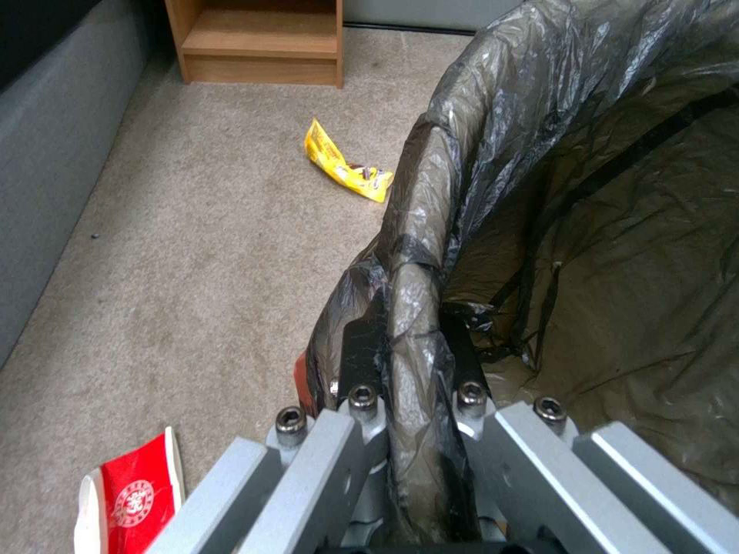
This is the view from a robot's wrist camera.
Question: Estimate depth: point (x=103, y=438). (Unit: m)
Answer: About 0.429 metres

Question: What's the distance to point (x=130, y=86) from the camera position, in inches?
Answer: About 31.1 inches

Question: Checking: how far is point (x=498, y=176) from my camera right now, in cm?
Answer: About 16.0 centimetres

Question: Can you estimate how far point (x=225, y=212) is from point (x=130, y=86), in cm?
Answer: About 37.7 centimetres

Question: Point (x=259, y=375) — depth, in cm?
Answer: About 48.4 centimetres

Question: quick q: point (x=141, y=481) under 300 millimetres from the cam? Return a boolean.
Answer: False

